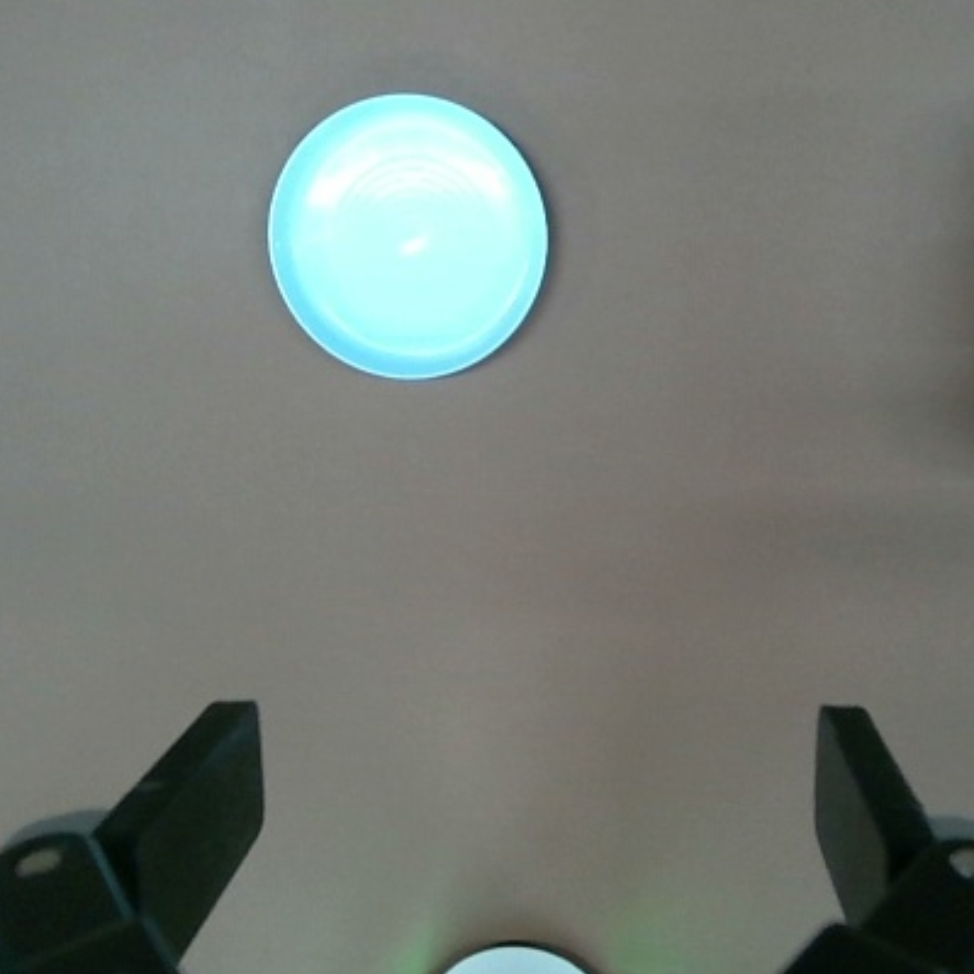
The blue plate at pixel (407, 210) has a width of 18.5 centimeters.
